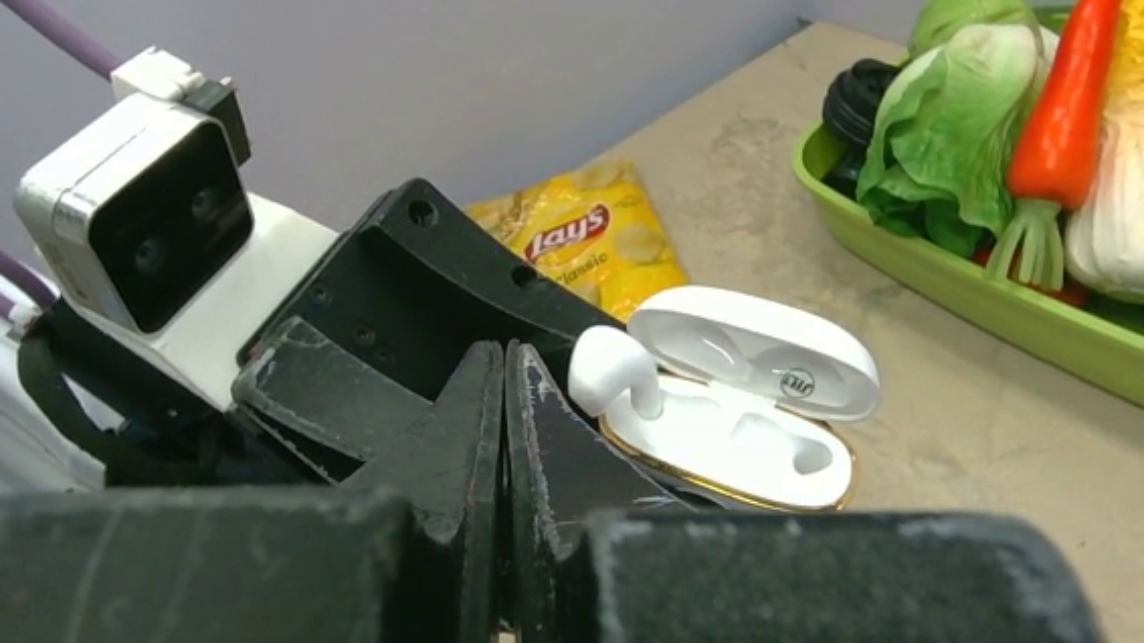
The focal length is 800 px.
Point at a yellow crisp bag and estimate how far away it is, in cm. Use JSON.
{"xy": [589, 229], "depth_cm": 71.4}
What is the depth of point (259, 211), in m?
0.21
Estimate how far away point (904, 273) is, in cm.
56.6
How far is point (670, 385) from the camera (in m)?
0.17
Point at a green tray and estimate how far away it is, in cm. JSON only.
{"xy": [1074, 340], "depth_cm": 45.3}
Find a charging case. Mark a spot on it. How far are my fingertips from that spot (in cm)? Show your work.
Where the fingertips would meet: pixel (505, 358), depth ~ 14.9 cm
Charging case: pixel (724, 387), depth ~ 17.1 cm
Ahead = object depth - fingertip depth = 17.1 - 14.9 = 2.2 cm
Right of the fingertips ~ 4.7 cm
Down from the fingertips ~ 0.9 cm
Straight-line distance = sqrt(ahead**2 + right**2 + down**2) = sqrt(2.2**2 + 4.7**2 + 0.9**2) = 5.3 cm
